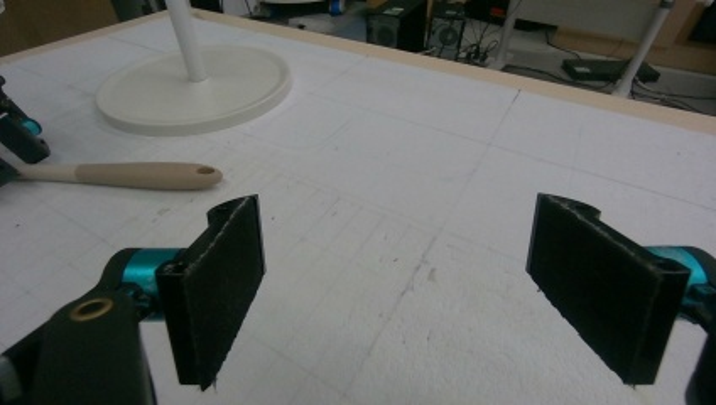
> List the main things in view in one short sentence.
A pair of black gripper jaws, a utensil with a beige handle, a white round base with a pole, and a white tabletop are in view, with computer equipment and cables behind.
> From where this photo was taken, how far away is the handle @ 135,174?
The handle @ 135,174 appears at a camera distance of 0.28 m.
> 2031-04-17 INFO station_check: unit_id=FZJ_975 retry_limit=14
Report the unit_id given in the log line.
FZJ_975
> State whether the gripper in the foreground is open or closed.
Open
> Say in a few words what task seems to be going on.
Possibly a robot handling a utensil
